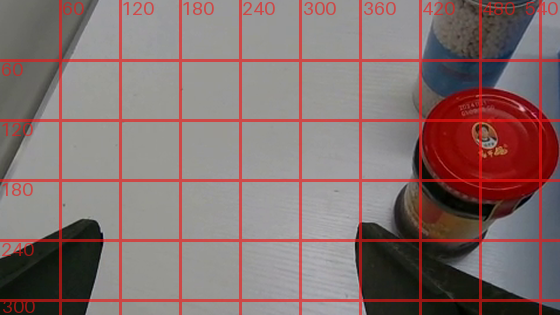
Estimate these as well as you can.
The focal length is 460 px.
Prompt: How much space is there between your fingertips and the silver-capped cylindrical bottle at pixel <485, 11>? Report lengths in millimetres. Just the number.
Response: 228

